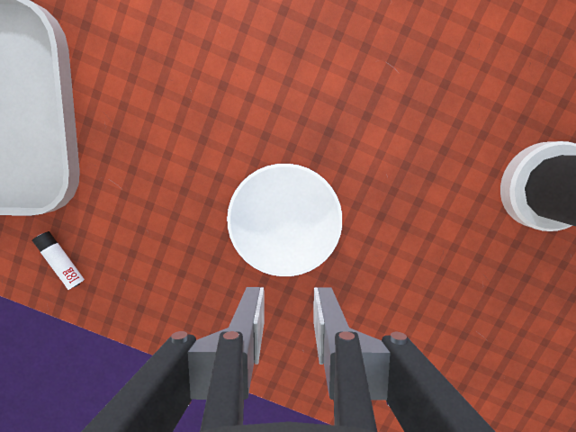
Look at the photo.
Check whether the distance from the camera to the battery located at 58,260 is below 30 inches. yes
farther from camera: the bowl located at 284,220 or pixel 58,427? pixel 58,427
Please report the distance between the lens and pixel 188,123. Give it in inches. 14.5
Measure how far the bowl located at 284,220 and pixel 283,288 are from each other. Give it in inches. 3.1
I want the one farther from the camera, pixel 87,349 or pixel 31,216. pixel 87,349
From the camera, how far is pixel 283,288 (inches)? 15.8
